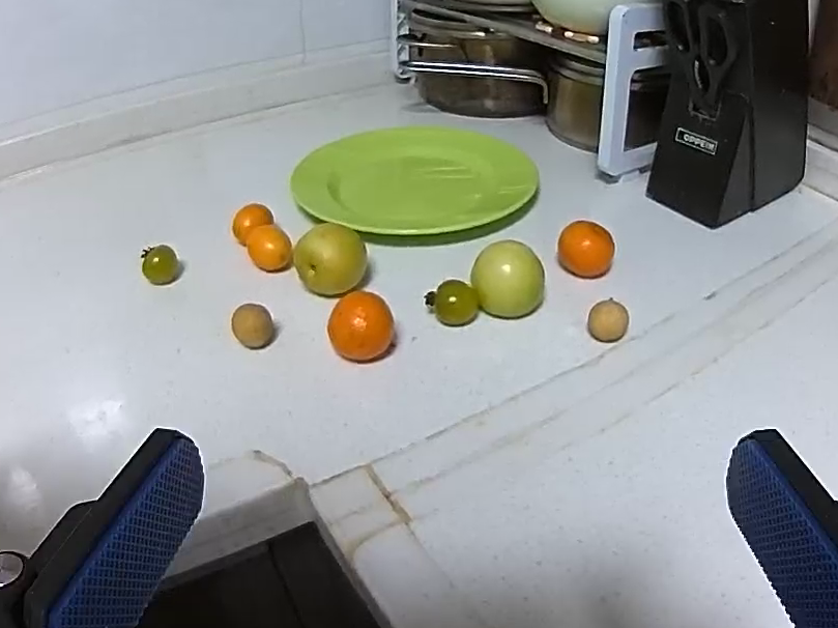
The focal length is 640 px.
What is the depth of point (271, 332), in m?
0.386
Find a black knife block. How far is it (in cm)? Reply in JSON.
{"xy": [724, 163], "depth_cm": 49.9}
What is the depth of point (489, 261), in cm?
40.7
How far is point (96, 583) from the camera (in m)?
0.066
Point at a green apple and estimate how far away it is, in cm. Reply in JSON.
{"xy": [327, 256], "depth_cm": 41.2}
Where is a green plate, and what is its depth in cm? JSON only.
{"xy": [391, 181], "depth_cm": 58.5}
